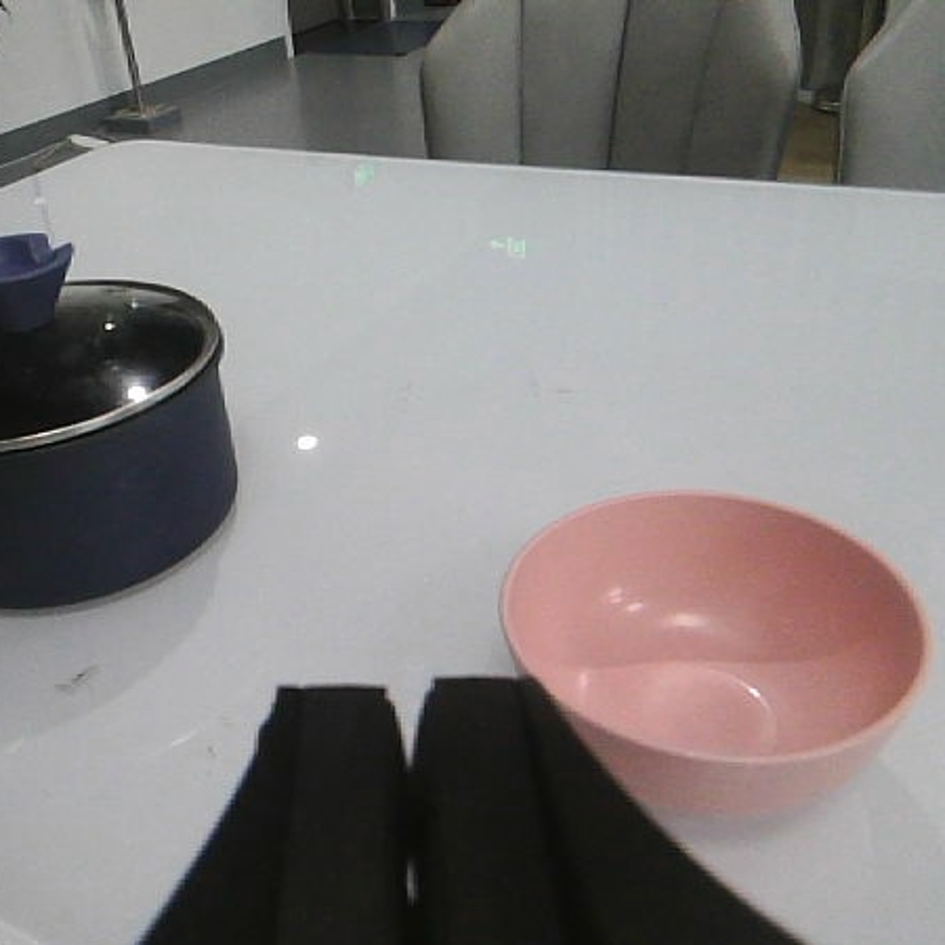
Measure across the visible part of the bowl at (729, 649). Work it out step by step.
True size ≈ 13.0 cm
Opposite edges: (604, 501), (845, 779)
Size in pixels = sqrt((845 - 604)^2 + (779 - 501)^2) = 368 px
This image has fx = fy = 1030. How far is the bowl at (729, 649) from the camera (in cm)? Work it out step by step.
Distance from the camera = focal length * true size / size in pixels = 1030 * 13.0 / 368 = 36.4 cm
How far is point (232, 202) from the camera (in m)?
0.962
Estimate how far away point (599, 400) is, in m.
0.595
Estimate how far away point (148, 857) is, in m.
0.348
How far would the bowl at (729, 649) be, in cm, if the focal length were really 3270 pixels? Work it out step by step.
Distance from the camera = focal length * true size / size in pixels = 3270 * 13.0 / 368 = 115.5 cm
